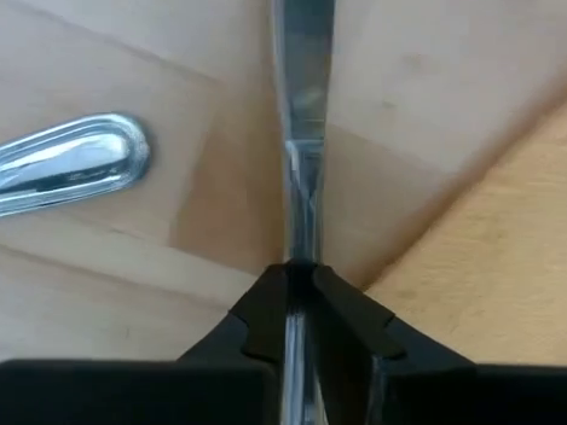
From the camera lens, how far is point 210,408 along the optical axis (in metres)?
0.035

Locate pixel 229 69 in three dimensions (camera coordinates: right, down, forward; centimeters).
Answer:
(-1.4, -3.6, 9.9)

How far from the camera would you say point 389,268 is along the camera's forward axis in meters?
0.118

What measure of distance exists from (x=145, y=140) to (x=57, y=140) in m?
0.022

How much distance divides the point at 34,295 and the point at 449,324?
12.4 centimetres

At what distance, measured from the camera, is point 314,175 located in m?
0.105

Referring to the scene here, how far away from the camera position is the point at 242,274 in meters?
0.112

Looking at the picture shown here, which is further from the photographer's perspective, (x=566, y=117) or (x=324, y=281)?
(x=566, y=117)

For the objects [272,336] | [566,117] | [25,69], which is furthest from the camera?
[566,117]

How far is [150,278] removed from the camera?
10.8 cm

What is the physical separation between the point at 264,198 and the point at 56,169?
0.181 feet

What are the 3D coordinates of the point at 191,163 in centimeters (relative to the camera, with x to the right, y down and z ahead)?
(-2.5, -1.3, 10.3)

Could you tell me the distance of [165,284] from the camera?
110mm

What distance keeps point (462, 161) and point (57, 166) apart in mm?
109

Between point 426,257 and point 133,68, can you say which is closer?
point 133,68

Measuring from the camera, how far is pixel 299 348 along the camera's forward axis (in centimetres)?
10.4

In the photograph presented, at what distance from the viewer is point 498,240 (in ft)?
0.395
